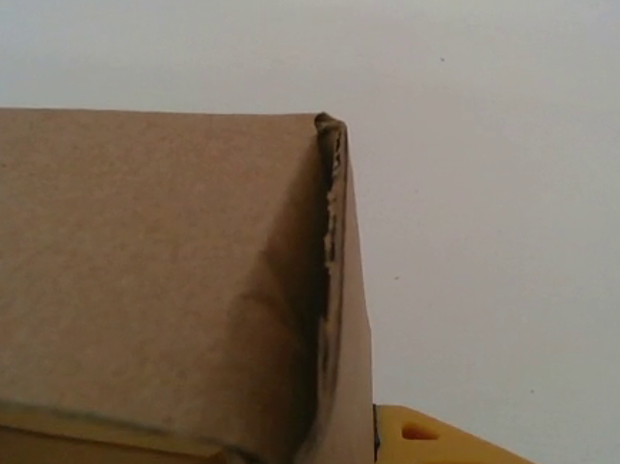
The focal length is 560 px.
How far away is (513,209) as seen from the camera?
0.323 meters

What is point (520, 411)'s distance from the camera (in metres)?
0.272

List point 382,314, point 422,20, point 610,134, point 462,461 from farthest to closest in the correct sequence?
point 422,20
point 610,134
point 382,314
point 462,461

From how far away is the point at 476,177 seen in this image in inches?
13.13

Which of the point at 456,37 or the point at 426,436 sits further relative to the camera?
the point at 456,37

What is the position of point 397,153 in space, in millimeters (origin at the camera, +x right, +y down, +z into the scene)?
(55, -49, 343)

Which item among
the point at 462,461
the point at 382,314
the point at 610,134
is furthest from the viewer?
the point at 610,134

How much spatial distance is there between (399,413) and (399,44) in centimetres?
34.0

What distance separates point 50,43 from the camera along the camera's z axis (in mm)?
392

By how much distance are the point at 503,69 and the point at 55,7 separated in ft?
1.041

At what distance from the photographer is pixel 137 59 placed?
0.383 m

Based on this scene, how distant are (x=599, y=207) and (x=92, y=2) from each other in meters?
0.372

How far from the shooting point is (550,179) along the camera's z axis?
33.1 centimetres

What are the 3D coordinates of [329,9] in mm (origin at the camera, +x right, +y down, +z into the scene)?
(14, -161, 401)

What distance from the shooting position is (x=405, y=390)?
280mm

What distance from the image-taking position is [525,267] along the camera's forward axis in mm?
306

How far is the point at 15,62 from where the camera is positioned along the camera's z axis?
1.262ft

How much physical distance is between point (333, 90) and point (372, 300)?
0.481 feet

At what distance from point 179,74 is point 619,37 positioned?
1.023ft

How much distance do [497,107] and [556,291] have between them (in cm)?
13.0

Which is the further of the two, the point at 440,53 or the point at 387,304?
the point at 440,53

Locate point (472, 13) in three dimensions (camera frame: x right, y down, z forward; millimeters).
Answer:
(118, -160, 396)

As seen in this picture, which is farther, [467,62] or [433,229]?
[467,62]
